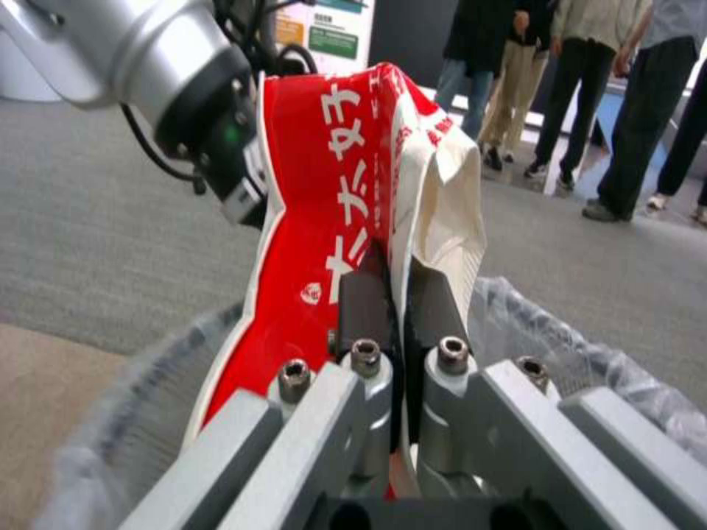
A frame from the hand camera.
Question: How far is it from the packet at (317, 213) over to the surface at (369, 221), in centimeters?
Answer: 2.4 centimeters

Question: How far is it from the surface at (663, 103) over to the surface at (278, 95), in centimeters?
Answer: 245.2 centimeters

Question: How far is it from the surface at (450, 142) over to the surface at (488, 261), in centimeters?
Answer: 133.1 centimeters

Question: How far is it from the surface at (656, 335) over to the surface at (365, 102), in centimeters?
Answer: 136.9 centimeters

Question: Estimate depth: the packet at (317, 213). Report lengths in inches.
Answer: 5.9 inches

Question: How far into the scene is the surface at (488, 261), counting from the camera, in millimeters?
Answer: 1361 millimeters

